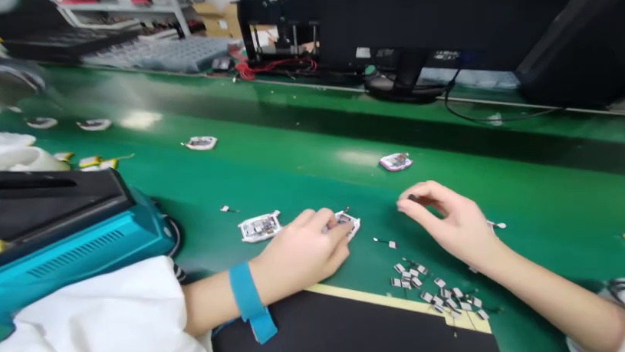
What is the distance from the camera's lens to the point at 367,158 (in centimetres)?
42.9

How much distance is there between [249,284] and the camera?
0.231 m

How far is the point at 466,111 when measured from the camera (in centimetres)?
52.9

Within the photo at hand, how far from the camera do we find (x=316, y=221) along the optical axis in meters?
0.269

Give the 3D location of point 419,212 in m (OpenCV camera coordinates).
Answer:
(0.105, 0.046, 0.245)

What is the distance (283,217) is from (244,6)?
655 mm

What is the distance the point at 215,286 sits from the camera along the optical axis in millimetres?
229

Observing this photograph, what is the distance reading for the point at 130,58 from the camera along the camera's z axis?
724 millimetres

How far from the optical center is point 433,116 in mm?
541

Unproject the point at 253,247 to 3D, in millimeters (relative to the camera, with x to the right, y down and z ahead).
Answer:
(-73, 114, 303)

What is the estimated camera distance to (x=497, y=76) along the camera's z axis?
0.592 m

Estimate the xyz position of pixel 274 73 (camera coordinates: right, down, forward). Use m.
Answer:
(-0.106, -0.386, 0.628)

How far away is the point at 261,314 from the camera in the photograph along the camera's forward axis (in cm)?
23.3
